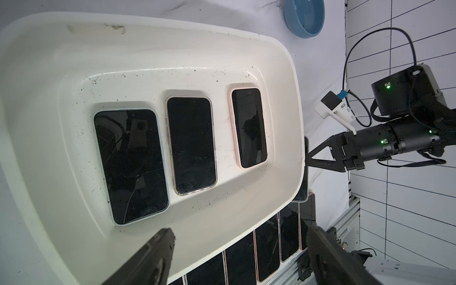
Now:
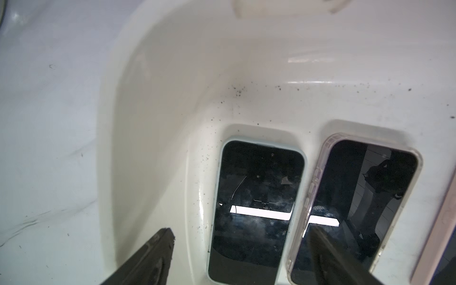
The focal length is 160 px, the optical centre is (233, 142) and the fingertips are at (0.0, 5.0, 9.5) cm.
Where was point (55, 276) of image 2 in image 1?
out of view
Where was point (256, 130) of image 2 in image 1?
[117, 104]
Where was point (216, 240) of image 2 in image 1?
[111, 188]
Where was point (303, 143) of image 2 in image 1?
[152, 105]
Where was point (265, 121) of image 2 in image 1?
[122, 97]
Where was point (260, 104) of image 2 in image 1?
[114, 87]
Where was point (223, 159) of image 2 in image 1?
[96, 128]
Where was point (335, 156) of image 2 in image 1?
[171, 108]
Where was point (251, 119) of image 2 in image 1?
[111, 98]
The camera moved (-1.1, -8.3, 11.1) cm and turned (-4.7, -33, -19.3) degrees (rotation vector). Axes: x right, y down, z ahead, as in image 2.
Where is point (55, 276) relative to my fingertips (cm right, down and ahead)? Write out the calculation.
Match in image 1: out of view, so can't triangulate
Depth by eye: about 20.0 cm
Right of the camera: about -22.4 cm
Down from the camera: about 15.7 cm
From the fingertips = (right, down, depth) - fingertips = (-22.4, 15.7, 20.0) - (0.0, 5.0, 9.5) = (-22.4, 10.7, 10.5) cm
Would the fingertips close on that exact spot? no
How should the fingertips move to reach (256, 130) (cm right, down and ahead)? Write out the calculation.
Match in image 1: (117, 104)
Lens distortion: small
Without the rotation = (117, 104) rotated by (4.7, 33, 19.3) degrees = (239, 81)
Disparity in y = 81 - 130 = -49 px
Pixels from centre = 81 - 142 = -61 px
Depth = (focal length * move down - pixels from centre * move ahead) / disparity = (160 * (-8.3) - (-61) * 11.1) / (-49) = (-1328 - (-677.1)) / (-49) = -650.9 / (-49) = 13.3 cm
Right of the camera = (x - centre x) * depth / focal length = (256 - 233) * 13.3 / 160 = 1.9 cm
Down from the camera = (y - centre y) * depth / focal length = (130 - 142) * 13.3 / 160 = -1.0 cm
From the fingertips = (right, down, depth) - fingertips = (1.9, -1.0, 13.3) - (0.0, 5.0, 9.5) = (1.9, -6.0, 3.8) cm
Would the fingertips close on that exact spot? no
